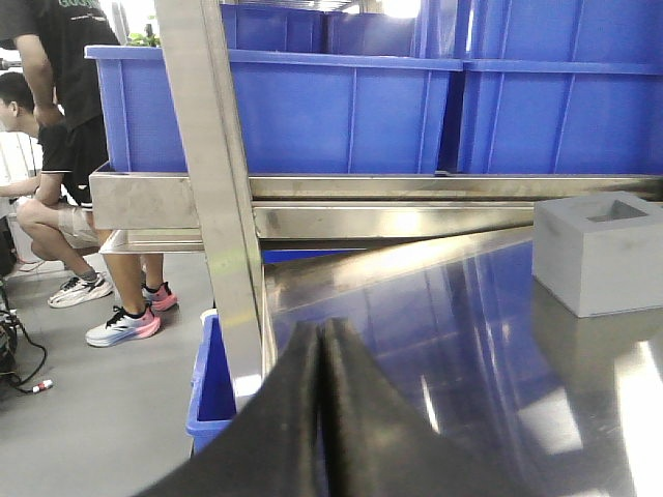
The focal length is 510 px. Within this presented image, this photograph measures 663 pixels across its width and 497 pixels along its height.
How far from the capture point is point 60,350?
78.48 inches

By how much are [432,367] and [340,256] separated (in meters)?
0.243

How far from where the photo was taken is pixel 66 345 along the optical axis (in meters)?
2.022

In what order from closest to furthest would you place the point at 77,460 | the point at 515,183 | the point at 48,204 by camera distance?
the point at 515,183
the point at 77,460
the point at 48,204

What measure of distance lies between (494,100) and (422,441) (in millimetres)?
691

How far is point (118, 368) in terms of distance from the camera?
184.6cm

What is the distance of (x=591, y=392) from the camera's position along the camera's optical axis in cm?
35.7

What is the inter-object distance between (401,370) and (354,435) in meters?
0.338

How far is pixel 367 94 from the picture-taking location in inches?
26.35

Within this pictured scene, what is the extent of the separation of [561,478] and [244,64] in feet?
1.729

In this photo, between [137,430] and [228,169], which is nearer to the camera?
[228,169]

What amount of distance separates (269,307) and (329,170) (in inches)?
9.77

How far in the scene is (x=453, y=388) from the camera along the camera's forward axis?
14.62 inches

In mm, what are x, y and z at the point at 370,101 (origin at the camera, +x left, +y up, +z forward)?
(-66, 166, 674)

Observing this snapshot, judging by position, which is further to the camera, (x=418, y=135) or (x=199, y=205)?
(x=418, y=135)

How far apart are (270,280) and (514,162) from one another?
389 mm

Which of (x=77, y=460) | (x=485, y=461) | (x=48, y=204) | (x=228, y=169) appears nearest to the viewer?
(x=485, y=461)

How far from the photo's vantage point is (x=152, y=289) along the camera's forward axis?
2.145 meters

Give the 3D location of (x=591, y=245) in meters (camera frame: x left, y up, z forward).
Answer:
(-0.222, -0.015, 0.423)

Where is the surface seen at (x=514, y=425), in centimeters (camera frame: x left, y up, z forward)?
(-12.6, -12.7, 33.4)

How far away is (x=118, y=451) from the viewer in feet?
4.824

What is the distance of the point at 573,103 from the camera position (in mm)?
703

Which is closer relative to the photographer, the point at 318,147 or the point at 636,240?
the point at 636,240
